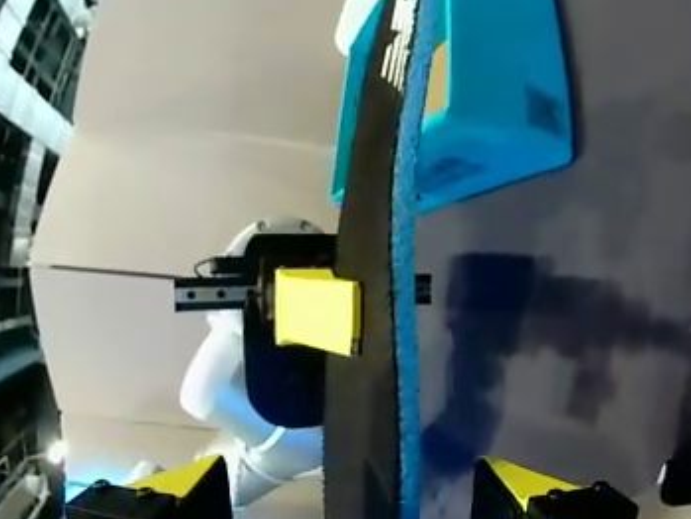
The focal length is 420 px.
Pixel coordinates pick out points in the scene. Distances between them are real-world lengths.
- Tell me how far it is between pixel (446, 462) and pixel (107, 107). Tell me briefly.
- The distance is about 183.9 cm.
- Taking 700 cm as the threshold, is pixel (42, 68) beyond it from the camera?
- No.
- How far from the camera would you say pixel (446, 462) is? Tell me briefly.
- It's 47.8 cm away.
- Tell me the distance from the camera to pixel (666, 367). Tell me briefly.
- 22.2 cm.
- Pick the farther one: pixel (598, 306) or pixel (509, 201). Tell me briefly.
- I'd go with pixel (509, 201).
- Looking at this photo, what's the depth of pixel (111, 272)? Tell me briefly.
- Somewhere near 141.5 cm.
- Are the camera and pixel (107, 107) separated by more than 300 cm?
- No.
